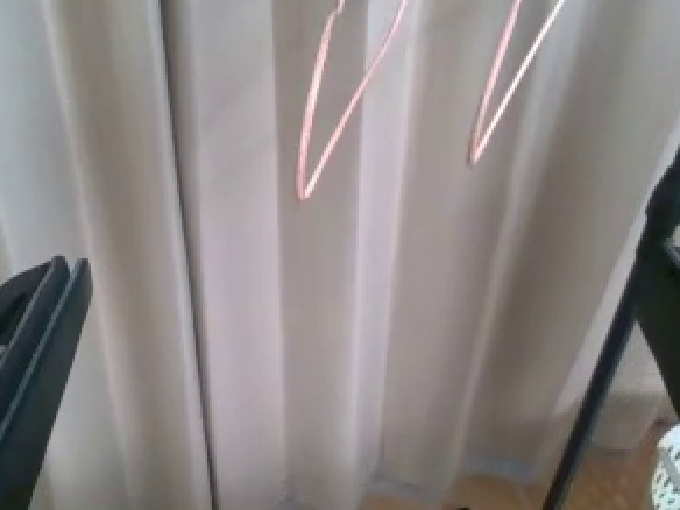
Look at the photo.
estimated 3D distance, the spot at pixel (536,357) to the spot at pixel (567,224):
26.0 cm
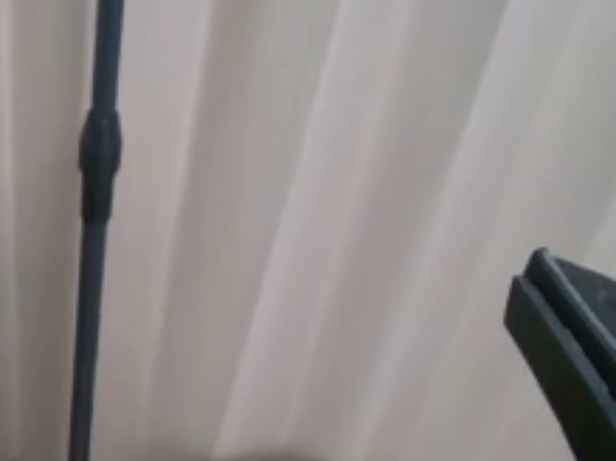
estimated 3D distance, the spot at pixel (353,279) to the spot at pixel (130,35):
41.6 cm
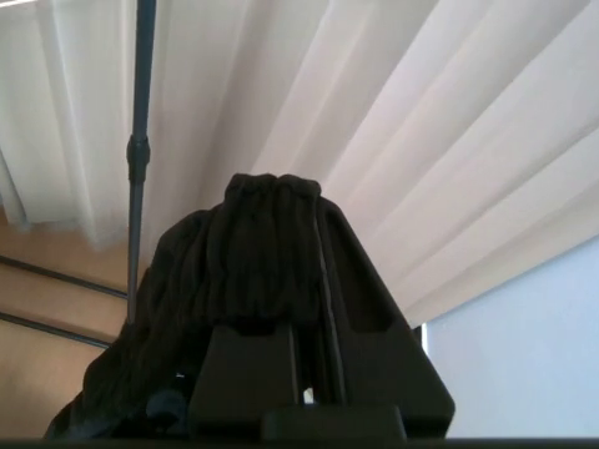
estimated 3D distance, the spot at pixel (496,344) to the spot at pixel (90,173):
119.1 cm
